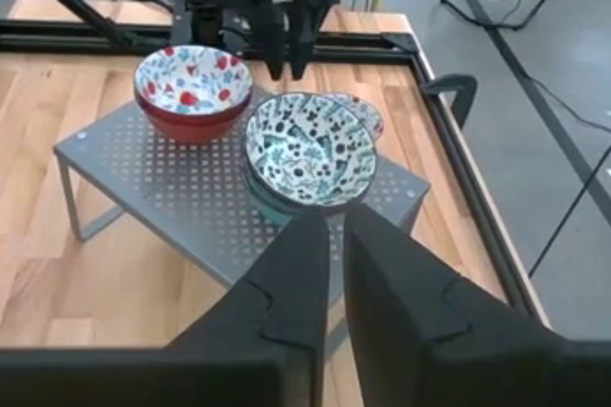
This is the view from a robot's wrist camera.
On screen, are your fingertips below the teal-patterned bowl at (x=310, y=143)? Yes.
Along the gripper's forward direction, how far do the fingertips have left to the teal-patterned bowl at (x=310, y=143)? Roughly 14.8 inches.
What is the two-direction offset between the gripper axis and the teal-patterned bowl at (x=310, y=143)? 0.5 inches to the right and 5.3 inches down.
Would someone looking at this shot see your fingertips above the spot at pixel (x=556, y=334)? Yes.
